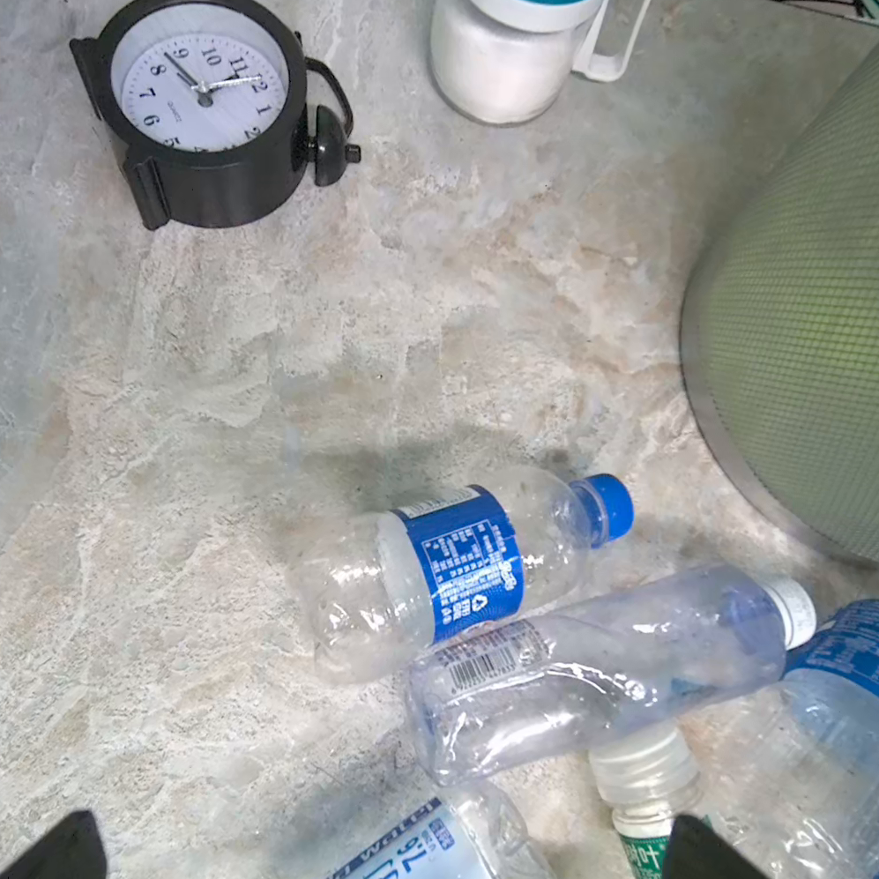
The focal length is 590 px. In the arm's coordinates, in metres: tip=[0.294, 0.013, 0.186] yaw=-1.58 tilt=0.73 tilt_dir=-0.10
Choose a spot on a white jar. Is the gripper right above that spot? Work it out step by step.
White jar: at (520, 11)
Spot straight below the gripper: (341, 730)
Error right in the image ≈ 0.081 m
Error up in the image ≈ 0.312 m
Image right, in the arm's axes = (cos(yaw), sin(yaw)) = (cos(-1.58), sin(-1.58)) = (-0.009, -1.000)
Image up, in the arm's axes = (-sin(yaw), cos(yaw)) = (1.000, -0.009)
Move = error right × image right + error up × image up = 0.081 × (-0.009, -1.000) + 0.312 × (1.000, -0.009) = (0.311, -0.084) m
New position = tip + move = (0.294, 0.013) + (0.311, -0.084) = (0.605, -0.071) m
Length of the move = √(0.311² + (-0.084)²) = 0.322 m
Lined up (within 0.02 m)? 0.322 ≥ 0.02, so no
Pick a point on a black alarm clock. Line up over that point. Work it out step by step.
Black alarm clock: at (191, 67)
Spot straight below the gripper: (341, 730)
Error right in the image ≈ -0.082 m
Error up in the image ≈ 0.304 m
Image right, in the arm's axes = (cos(yaw), sin(yaw)) = (cos(-1.58), sin(-1.58)) = (-0.009, -1.000)
Image up, in the arm's axes = (-sin(yaw), cos(yaw)) = (1.000, -0.009)
Move = error right × image right + error up × image up = -0.082 × (-0.009, -1.000) + 0.304 × (1.000, -0.009) = (0.305, 0.079) m
New position = tip + move = (0.294, 0.013) + (0.305, 0.079) = (0.599, 0.092) m
Length of the move = √(0.305² + 0.079²) = 0.315 m
Lined up before moving (within 0.02 m)? 0.315 ≥ 0.02, so no
